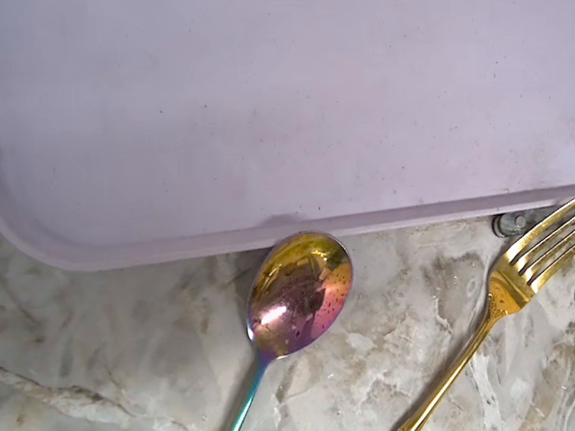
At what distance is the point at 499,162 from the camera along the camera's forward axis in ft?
0.777

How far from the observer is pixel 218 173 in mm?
210

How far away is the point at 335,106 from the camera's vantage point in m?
0.224

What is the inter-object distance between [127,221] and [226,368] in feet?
0.220

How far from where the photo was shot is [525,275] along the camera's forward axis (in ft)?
0.755

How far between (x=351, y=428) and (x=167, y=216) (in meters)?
0.117

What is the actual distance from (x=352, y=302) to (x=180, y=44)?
124 millimetres

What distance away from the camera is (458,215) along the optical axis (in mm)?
229

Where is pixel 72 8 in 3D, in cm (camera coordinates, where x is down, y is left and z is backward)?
(-7.2, 8.0, -20.8)

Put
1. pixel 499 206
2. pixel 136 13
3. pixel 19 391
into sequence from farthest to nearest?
pixel 499 206, pixel 136 13, pixel 19 391

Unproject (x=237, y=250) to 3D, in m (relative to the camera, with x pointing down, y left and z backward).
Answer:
(0.015, 0.020, -0.207)

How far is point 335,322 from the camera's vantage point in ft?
0.696

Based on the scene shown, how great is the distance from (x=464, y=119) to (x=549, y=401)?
14.3 cm

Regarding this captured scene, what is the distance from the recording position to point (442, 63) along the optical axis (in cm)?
23.7

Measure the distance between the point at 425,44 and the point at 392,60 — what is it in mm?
20

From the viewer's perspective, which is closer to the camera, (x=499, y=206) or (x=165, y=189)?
(x=165, y=189)

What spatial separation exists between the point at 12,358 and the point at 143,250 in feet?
0.192

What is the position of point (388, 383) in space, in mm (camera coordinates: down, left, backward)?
(73, -48, -213)

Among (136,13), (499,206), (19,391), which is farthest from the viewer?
(499,206)

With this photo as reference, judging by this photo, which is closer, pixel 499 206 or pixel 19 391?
pixel 19 391

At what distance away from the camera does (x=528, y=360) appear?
22.8cm

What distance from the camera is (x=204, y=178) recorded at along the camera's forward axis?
208mm
